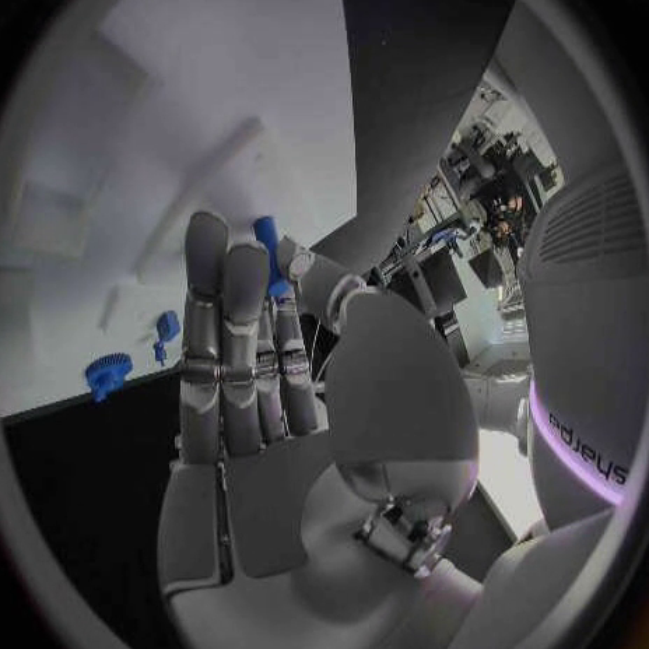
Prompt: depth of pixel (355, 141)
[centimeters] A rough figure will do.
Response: Around 11cm

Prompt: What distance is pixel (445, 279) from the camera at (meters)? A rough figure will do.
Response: Around 0.99m

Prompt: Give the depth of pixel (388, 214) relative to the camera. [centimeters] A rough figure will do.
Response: Around 27cm

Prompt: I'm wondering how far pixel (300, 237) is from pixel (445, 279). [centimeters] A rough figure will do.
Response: Around 111cm

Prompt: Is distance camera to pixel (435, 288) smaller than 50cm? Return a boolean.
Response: False

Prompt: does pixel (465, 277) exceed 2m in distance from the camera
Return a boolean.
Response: True

